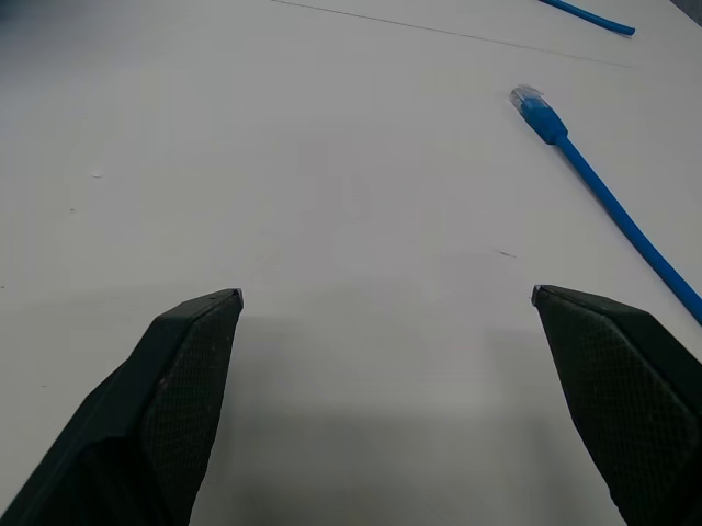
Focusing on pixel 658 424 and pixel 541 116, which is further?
pixel 541 116

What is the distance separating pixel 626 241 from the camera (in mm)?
195

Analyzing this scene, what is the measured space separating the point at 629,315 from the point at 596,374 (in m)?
0.012

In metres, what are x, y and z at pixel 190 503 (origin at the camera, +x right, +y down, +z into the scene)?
(-0.025, 0.039, 0.070)

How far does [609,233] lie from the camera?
7.70 inches

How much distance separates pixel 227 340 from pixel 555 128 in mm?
218

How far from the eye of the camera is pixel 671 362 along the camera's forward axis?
64 millimetres

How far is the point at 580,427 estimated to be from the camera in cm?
8.3

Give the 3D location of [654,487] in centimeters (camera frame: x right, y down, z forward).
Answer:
(4.5, 3.3, 6.3)

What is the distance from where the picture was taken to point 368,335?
0.447 ft

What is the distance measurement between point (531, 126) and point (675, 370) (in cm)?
21.3

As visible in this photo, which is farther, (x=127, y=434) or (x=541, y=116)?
(x=541, y=116)

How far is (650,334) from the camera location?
2.73 inches

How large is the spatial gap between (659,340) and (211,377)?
0.076 m

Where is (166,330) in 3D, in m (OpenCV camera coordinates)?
(-0.030, 0.011, 0.073)

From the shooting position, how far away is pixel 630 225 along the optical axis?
19.6 cm

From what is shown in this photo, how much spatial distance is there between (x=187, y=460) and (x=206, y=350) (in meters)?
0.019

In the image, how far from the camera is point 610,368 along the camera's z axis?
7.3cm

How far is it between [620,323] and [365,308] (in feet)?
0.264

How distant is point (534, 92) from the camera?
274 mm
